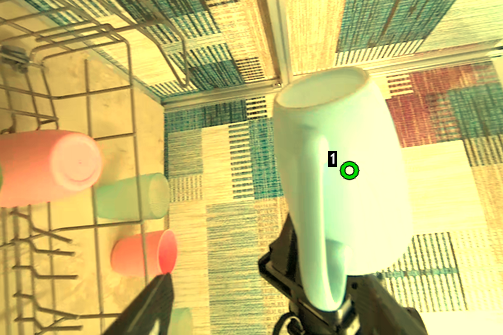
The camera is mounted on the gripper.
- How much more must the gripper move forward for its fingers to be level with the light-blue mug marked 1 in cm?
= 5.6
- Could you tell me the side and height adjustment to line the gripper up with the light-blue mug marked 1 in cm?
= right by 4.6, then up by 1.0
